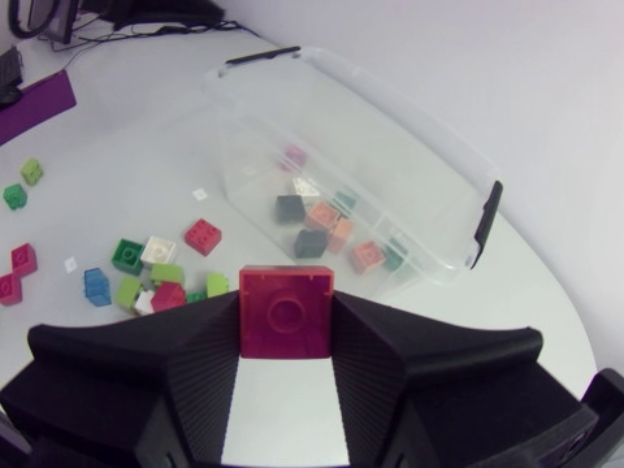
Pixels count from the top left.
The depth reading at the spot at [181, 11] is 5.9 in.
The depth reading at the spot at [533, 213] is 19.2 in.
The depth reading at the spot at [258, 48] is 27.1 in.
